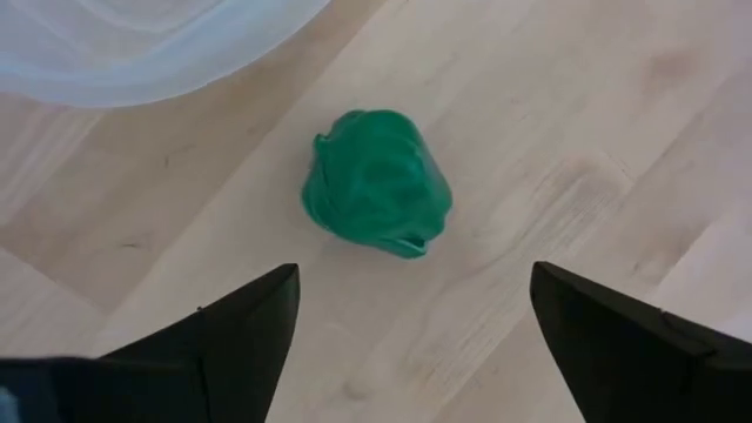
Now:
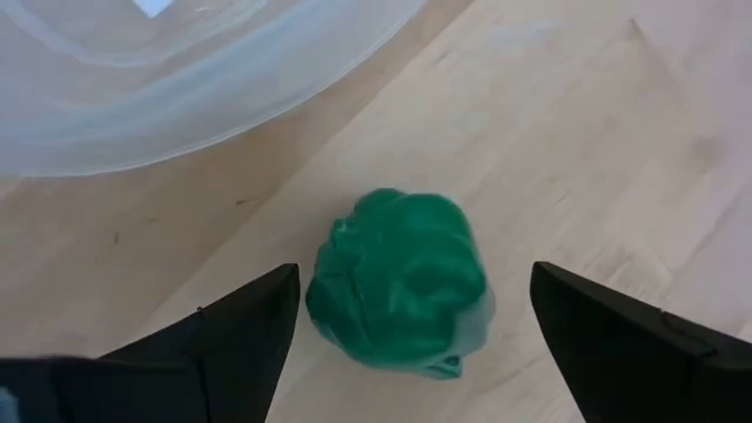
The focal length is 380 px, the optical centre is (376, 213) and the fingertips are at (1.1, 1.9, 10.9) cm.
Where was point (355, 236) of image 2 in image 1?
[327, 144]
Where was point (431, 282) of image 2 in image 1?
[384, 172]
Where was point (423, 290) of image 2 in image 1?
[377, 179]
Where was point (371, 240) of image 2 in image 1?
[338, 145]
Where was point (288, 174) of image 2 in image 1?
[289, 104]
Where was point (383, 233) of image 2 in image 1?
[347, 140]
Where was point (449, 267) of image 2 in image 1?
[397, 161]
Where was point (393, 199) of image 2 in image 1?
[358, 115]
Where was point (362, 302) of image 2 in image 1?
[330, 188]
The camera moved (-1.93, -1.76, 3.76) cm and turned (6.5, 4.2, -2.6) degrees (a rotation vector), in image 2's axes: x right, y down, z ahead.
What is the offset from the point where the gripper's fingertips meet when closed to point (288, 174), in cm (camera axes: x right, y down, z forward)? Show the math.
In image 1: (289, 104)
Lens distortion: small
Corrected for the turn = (289, 104) rotated by (-6.5, -4.2, 2.6) degrees = (266, 143)
Shift in y = 143 - 174 = -31 px
Pixels from centre = 143 - 213 = -70 px
Depth = (focal length · move down - pixels from centre · move ahead) / shift = (380 · (-1.76) - (-70) · 3.76) / (-31) = (-668.8 - (-263.2)) / (-31) = -405.6 / (-31) = 13.1 cm
Right of the camera = (x - centre x) · depth / focal length = (288 - 376) · 13.1 / 380 = -3.0 cm
Down from the camera = (y - centre y) · depth / focal length = (174 - 213) · 13.1 / 380 = -1.3 cm
Offset = (right, down, depth) - fingertips = (-3.0, -1.3, 13.1) - (1.1, 1.9, 10.9) = (-4.1, -3.2, 2.2) cm
If I closed now, would that point be between the fingertips? no
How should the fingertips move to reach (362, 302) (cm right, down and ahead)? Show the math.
In image 1: (330, 188)
Lens distortion: small
Corrected for the turn = (330, 188) rotated by (-6.5, -4.2, 2.6) degrees = (302, 228)
Shift in y = 228 - 302 = -74 px
Pixels from centre = 228 - 213 = 15 px
Depth = (focal length · move down - pixels from centre · move ahead) / shift = (380 · (-1.76) - 15 · 3.76) / (-74) = (-668.8 - 56.4) / (-74) = -725.2 / (-74) = 9.8 cm
Right of the camera = (x - centre x) · depth / focal length = (362 - 376) · 9.8 / 380 = -0.4 cm
Down from the camera = (y - centre y) · depth / focal length = (302 - 213) · 9.8 / 380 = 2.3 cm
Offset = (right, down, depth) - fingertips = (-0.4, 2.3, 9.8) - (1.1, 1.9, 10.9) = (-1.5, 0.4, -1.1) cm
If I closed now, would that point be between the fingertips? yes
